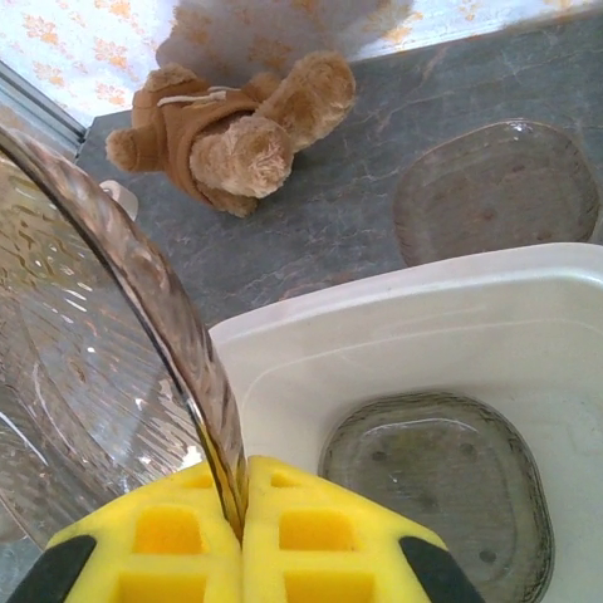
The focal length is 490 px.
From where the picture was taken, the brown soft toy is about 40.8 centimeters away.
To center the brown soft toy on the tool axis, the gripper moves 1.8 centimeters to the left and 0.9 centimeters up.
